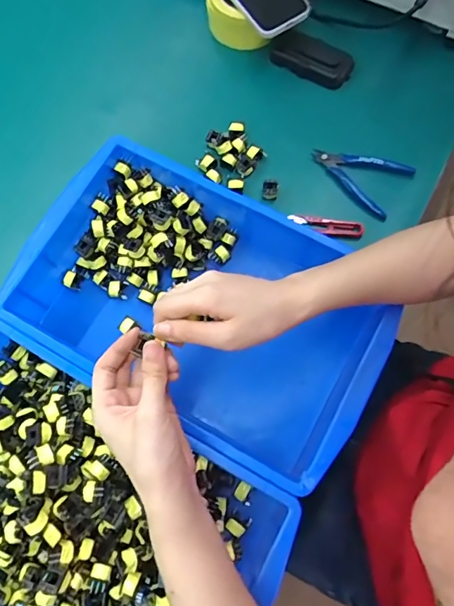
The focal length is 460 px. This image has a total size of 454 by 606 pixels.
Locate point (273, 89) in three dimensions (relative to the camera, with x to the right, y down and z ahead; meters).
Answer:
(0.064, -0.295, 0.634)

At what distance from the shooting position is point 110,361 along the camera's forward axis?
37.2cm

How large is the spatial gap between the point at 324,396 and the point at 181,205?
263mm

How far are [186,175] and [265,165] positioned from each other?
5.01 inches

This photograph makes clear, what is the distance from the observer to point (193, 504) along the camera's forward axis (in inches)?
13.53

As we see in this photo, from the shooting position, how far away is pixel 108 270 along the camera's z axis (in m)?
0.532

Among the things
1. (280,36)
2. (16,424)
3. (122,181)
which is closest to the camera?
(16,424)

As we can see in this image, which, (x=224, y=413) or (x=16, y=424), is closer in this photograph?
(x=16, y=424)

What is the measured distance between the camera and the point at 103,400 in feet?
1.172

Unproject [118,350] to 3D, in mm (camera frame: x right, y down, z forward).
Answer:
(-87, 38, 369)

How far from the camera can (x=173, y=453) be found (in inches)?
13.30

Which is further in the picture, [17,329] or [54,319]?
[54,319]

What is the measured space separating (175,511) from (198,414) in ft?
0.571

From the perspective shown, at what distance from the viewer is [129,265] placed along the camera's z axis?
513 millimetres

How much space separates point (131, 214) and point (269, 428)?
0.276m

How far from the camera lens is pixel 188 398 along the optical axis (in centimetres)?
51.0

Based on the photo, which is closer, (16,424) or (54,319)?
(16,424)

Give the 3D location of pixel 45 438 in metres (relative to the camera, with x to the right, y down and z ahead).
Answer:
(-0.163, 0.121, 0.418)

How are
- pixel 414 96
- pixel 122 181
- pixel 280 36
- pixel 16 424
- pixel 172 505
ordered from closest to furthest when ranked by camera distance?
pixel 172 505
pixel 16 424
pixel 122 181
pixel 280 36
pixel 414 96

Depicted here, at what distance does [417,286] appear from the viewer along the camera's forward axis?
42.0cm

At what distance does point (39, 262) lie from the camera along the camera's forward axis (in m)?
0.481

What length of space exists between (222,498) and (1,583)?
214 millimetres
